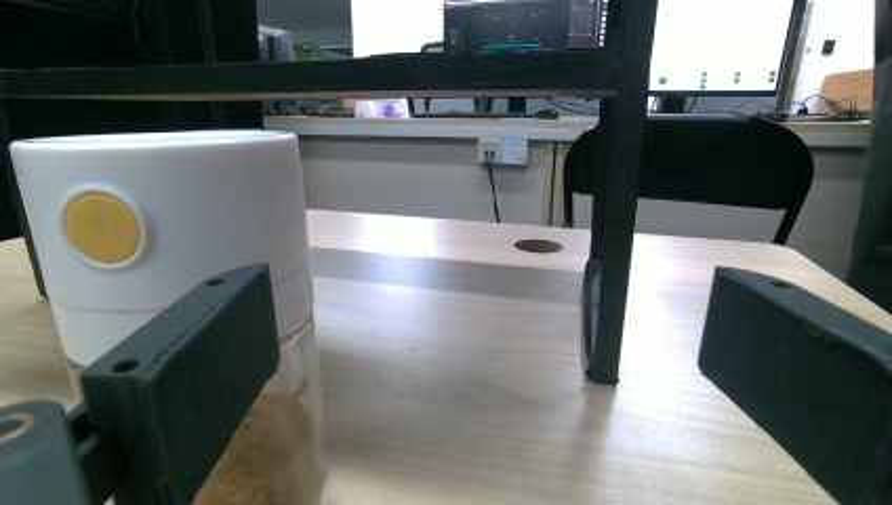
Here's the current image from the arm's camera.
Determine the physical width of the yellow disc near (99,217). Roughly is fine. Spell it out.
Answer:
sixteen millimetres
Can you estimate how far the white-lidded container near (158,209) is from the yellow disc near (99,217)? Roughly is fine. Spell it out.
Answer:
twelve millimetres
